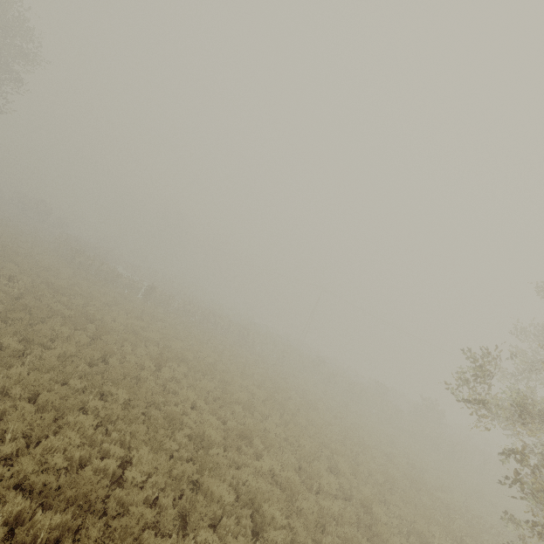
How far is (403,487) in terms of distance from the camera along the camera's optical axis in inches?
502

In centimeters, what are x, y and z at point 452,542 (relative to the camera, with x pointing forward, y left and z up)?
(1036, -668, -1001)

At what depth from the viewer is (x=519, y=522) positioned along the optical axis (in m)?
8.91

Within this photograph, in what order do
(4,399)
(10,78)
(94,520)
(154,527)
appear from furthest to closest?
(10,78) > (4,399) > (154,527) > (94,520)

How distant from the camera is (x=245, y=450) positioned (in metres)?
9.49

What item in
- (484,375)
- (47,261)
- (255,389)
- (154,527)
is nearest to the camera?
(154,527)

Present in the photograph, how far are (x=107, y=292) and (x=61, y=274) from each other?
3.15 m

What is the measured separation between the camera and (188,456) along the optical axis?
7.86 m

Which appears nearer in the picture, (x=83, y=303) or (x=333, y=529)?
(x=333, y=529)

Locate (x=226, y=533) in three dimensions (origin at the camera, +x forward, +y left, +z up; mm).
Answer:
(6099, 999, -5712)

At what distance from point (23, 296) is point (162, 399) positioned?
879 centimetres

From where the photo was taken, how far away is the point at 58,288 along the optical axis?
53.7 ft

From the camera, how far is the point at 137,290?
26894 mm

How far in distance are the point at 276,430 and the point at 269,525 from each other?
15.6 feet

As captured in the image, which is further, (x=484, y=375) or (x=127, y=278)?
(x=127, y=278)

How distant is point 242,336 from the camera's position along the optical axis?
29.6m

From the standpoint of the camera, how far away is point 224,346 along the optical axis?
22860 mm

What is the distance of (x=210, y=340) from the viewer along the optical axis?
22.5m

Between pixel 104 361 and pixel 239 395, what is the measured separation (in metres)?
6.00

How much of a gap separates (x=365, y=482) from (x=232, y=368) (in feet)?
29.2

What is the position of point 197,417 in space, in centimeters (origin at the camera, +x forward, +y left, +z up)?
(995, 266, -521)

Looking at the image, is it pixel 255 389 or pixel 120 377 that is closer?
pixel 120 377
